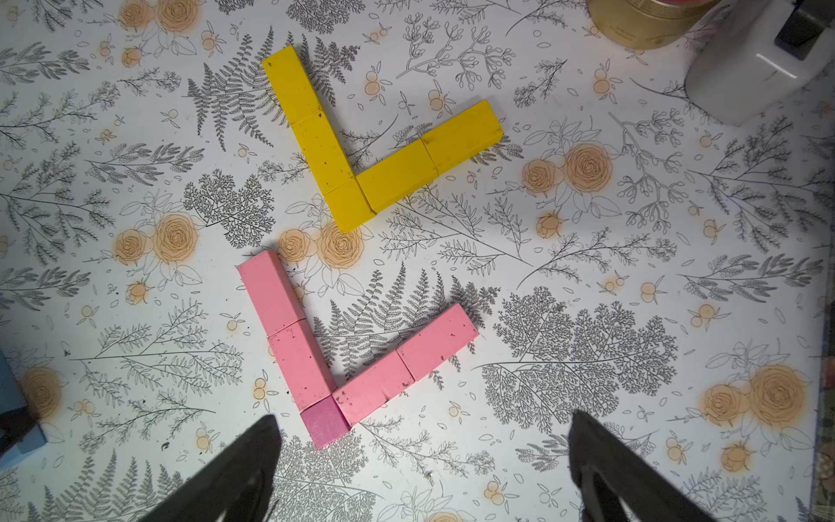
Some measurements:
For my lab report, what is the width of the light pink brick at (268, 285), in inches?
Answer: 1.3 inches
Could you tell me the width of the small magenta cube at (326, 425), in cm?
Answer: 3.0 centimeters
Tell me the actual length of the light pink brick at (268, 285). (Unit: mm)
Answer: 60 millimeters
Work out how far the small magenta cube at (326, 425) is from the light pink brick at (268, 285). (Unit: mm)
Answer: 114 millimeters
